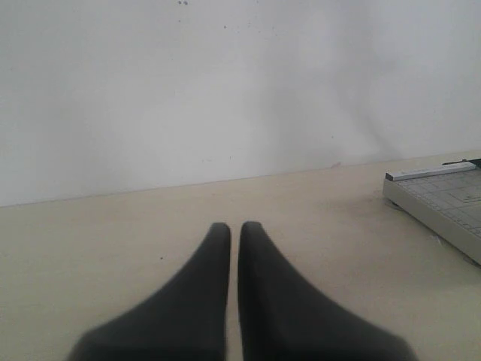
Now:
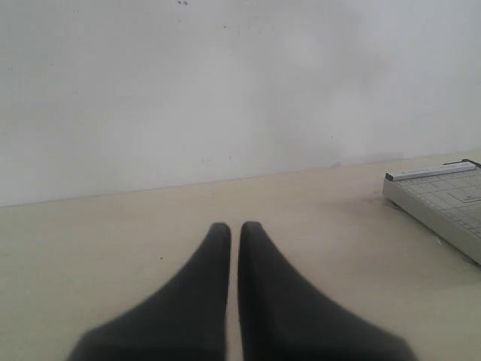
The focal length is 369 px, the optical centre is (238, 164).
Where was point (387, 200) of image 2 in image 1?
[387, 200]
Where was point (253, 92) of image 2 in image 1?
[253, 92]
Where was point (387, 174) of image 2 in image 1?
[387, 174]
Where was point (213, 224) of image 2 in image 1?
[213, 224]
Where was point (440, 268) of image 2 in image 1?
[441, 268]
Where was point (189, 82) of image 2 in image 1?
[189, 82]
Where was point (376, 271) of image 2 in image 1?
[377, 271]
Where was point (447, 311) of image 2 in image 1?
[448, 311]
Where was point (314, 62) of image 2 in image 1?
[314, 62]
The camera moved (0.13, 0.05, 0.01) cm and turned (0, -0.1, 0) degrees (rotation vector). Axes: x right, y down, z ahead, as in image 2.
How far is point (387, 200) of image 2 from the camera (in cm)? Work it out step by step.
Match in image 1: (387, 200)
Lens distortion: small
Corrected for the turn = (387, 200) rotated by (0, 0.1, 0) degrees = (388, 200)
Parallax in x = 388 - 387 = 1 px, too small to triangulate
Depth by eye ≈ 61.8 cm
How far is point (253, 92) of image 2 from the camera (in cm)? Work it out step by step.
Match in image 1: (253, 92)
Lens distortion: small
Corrected for the turn = (253, 92) rotated by (0, 0.1, 0) degrees = (254, 92)
Parallax in x = 254 - 253 = 1 px, too small to triangulate
Depth by eye ≈ 65.5 cm
